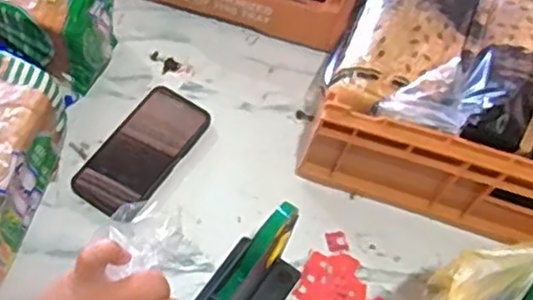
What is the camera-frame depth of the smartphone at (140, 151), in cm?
72.5
